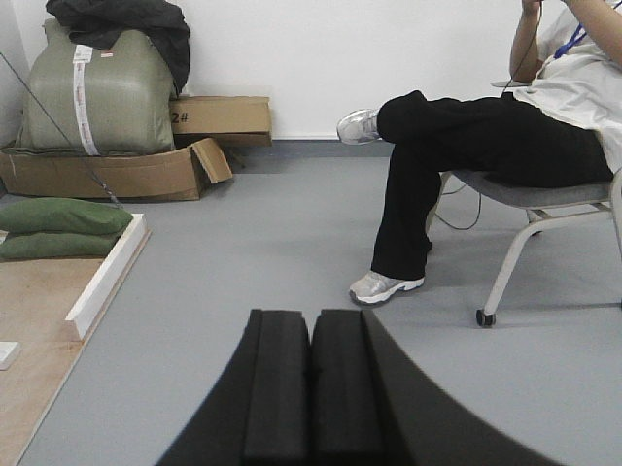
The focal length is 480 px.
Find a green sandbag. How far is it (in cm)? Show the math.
Pixel: (42, 214)
Edges: (66, 198), (66, 231)
Size in the image = 231 - 198 = 33 px
Actual size: about 12.4 cm
Distance from the camera = focal length * actual size / size in the image = 480 * 12.4 / 33 = 180.4 cm
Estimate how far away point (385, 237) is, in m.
1.550
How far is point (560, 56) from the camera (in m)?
1.435
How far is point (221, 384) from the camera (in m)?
0.097
